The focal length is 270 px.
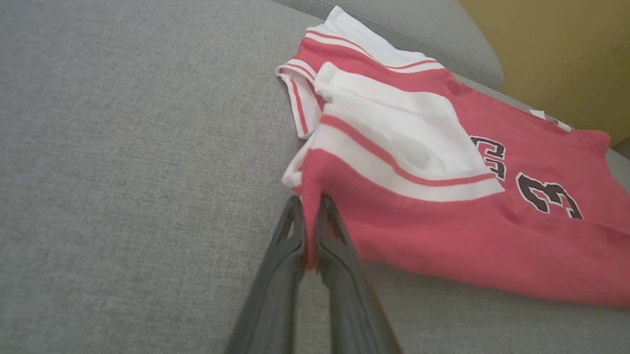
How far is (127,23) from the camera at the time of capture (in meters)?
0.191

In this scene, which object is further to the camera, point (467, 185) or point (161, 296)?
point (467, 185)

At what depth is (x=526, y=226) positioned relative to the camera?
0.199 m

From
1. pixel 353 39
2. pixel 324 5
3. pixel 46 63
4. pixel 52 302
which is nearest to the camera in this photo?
pixel 52 302

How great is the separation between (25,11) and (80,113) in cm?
11.3

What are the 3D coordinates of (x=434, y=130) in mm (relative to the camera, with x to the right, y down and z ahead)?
(89, -35, 203)

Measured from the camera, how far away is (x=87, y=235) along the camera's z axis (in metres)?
0.109

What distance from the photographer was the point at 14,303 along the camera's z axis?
90 millimetres

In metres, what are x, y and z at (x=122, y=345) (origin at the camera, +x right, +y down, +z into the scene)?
(-0.072, 0.063, 0.096)

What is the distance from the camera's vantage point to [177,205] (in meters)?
0.128

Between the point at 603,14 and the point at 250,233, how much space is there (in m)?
0.744

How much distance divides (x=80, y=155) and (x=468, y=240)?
0.212 m

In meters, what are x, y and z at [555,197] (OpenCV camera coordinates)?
(0.222, 0.018, 0.246)

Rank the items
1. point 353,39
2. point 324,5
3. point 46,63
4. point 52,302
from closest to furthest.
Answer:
point 52,302 → point 46,63 → point 353,39 → point 324,5

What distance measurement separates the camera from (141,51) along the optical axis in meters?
0.177

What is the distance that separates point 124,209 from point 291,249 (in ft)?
0.298

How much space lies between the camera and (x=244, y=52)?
0.213 meters

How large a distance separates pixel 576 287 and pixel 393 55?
25.1 centimetres

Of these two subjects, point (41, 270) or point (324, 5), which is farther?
point (324, 5)

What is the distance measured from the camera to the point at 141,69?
6.61 inches

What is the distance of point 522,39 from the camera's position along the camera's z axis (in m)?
0.629

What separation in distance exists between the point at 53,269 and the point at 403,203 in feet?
0.521
